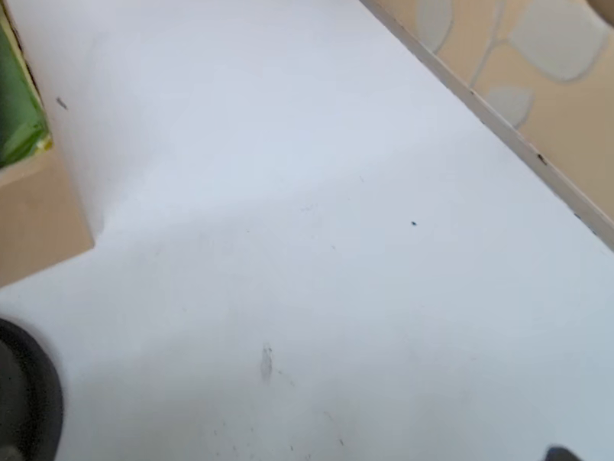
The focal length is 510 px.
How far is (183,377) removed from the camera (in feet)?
0.653

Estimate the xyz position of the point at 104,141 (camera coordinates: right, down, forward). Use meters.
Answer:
(-0.111, -0.046, 0.273)

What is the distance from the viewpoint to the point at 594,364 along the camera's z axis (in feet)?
0.704

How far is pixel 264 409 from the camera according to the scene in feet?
0.639

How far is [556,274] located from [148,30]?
28.7 centimetres

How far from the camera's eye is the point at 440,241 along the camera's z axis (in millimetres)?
247

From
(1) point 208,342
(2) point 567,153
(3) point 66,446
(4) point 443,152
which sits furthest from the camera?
(2) point 567,153

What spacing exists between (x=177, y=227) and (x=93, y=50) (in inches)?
6.26

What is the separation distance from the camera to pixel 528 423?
199mm

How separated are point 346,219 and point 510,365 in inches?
3.57

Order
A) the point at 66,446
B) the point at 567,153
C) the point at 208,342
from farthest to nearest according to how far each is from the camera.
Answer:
the point at 567,153, the point at 208,342, the point at 66,446

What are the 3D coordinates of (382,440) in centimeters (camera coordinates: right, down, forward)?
(2.6, 6.9, 19.1)

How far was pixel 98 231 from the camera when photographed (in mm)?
237

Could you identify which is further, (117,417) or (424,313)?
(424,313)

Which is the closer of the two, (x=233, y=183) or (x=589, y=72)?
(x=233, y=183)

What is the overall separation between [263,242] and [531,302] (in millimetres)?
119

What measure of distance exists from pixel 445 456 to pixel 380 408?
26mm

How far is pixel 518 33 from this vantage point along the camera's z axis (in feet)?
1.150

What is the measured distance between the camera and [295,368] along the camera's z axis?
0.205 meters

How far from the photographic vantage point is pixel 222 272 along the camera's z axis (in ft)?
0.749

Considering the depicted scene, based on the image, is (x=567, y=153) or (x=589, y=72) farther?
(x=567, y=153)

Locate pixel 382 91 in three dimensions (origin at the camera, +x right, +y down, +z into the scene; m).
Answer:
(0.046, -0.082, 0.315)

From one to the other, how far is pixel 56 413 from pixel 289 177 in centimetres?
14.4
